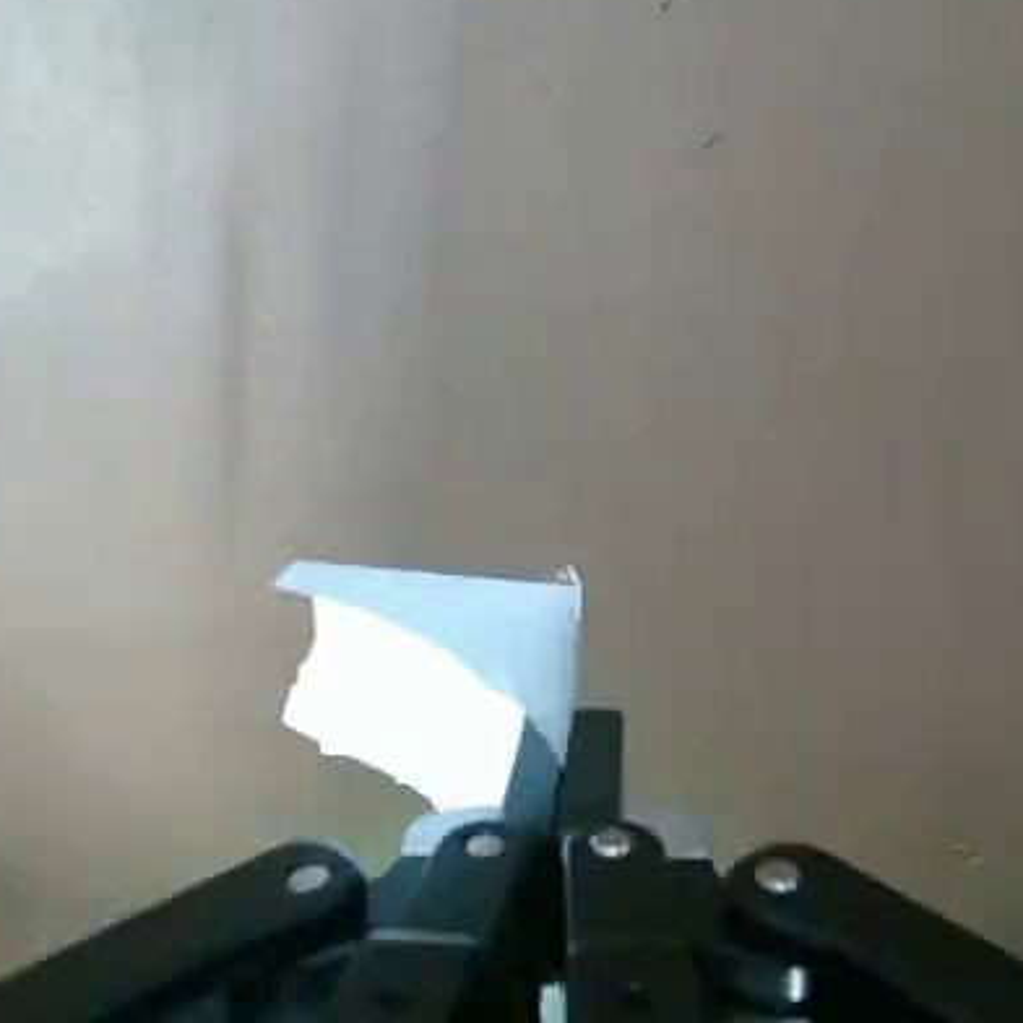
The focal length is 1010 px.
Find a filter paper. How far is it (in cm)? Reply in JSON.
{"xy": [409, 685], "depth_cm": 16.2}
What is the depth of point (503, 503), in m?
0.48
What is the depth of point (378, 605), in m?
0.16
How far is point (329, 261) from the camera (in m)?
0.44
